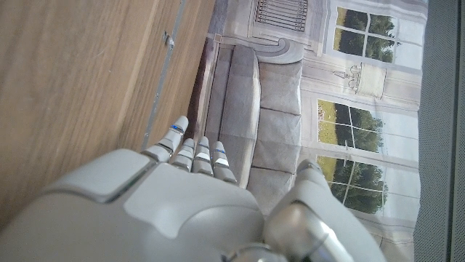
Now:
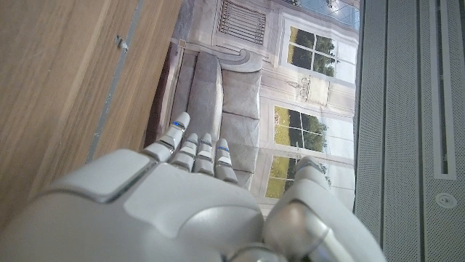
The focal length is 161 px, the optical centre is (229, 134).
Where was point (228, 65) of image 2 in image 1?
[266, 57]
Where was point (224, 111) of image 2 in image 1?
[261, 107]
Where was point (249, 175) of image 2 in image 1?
[289, 175]
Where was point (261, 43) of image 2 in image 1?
[302, 30]
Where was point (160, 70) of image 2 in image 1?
[197, 67]
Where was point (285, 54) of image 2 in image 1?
[331, 40]
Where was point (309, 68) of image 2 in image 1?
[360, 54]
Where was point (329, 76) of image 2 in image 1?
[386, 62]
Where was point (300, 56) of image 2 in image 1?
[349, 41]
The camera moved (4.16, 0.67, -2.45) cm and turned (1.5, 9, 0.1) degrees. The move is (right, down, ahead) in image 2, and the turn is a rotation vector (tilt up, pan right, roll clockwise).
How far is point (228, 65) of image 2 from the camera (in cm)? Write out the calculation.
In image 1: (266, 57)
Lens distortion: small, but non-square pixels can throw off triangulation
Depth ≈ 61.8 cm
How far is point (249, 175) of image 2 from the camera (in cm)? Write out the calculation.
In image 1: (289, 175)
Lens distortion: small
With the camera's turn undone = (289, 175) rotated by (-1.5, -9, -0.1) degrees = (262, 178)
Disparity in x = 262 − 249 = 13 px
Pixels from centre = 262 − 229 = 33 px
Depth = (focal length × move right − pixels from centre × move ahead) / disparity = (161 × 4.16 − 33 × (-2.45)) / 13 = (669.76 − (-80.85)) / 13 = 750.61 / 13 = 57.7 cm
